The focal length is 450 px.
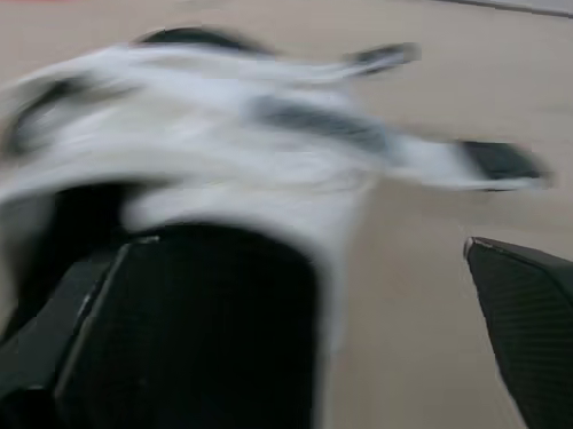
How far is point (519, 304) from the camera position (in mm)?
83

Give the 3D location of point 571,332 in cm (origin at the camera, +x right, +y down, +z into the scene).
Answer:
(4.3, 1.8, 6.8)

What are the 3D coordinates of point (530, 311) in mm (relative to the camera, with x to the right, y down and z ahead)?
(42, 17, 79)

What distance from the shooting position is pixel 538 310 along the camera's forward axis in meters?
0.077

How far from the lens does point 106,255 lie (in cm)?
7.4

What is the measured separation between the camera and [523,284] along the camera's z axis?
0.265 feet

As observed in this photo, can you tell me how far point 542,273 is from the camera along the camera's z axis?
7.5 cm

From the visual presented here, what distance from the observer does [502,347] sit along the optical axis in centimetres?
9.0

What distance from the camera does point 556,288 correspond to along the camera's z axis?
0.072 meters

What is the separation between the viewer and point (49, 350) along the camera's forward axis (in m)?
0.058

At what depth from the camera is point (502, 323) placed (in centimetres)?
8.9
